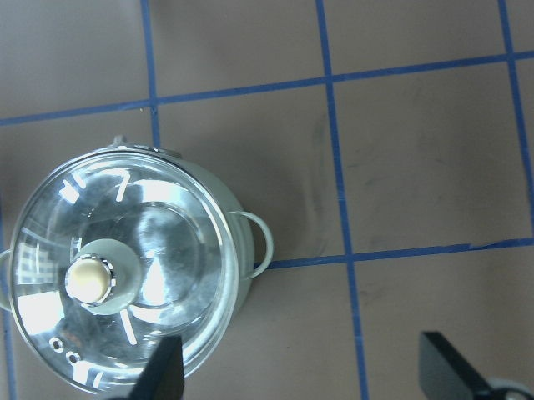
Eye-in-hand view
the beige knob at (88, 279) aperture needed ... 35 mm
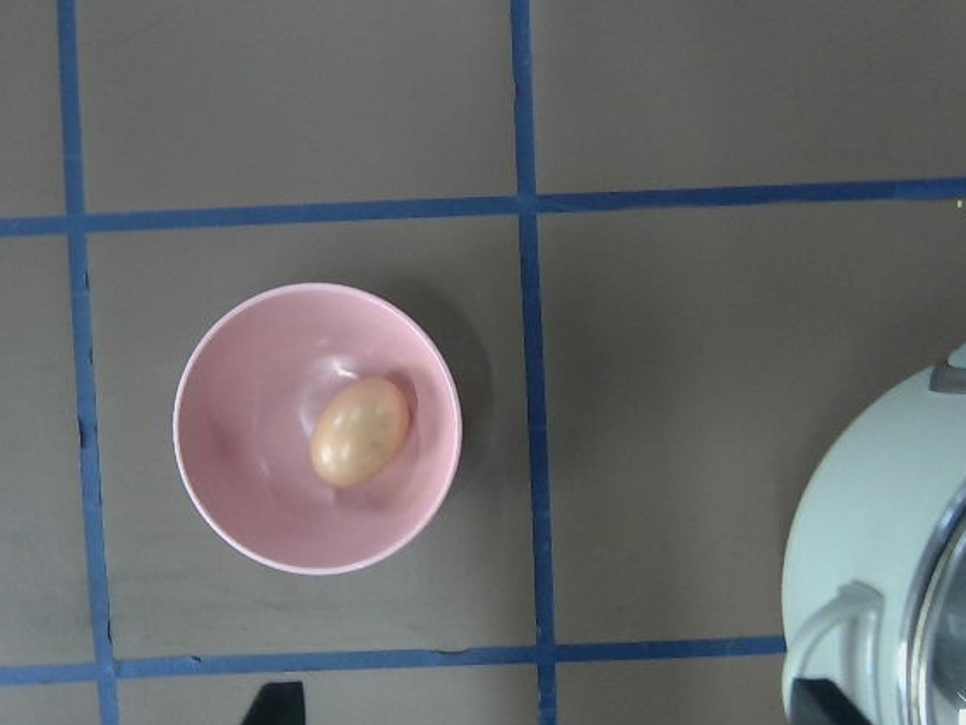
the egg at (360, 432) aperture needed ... 41 mm
